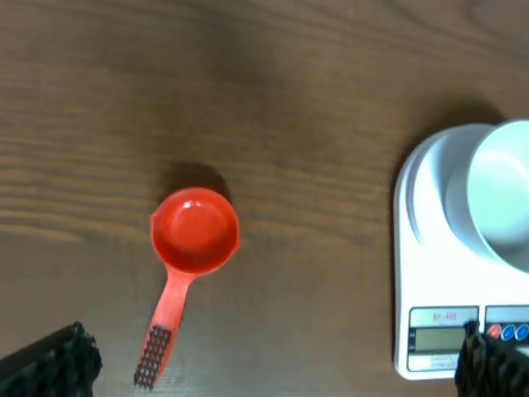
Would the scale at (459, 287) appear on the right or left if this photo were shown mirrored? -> Left.
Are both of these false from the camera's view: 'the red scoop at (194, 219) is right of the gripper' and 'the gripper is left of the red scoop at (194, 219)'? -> Yes.
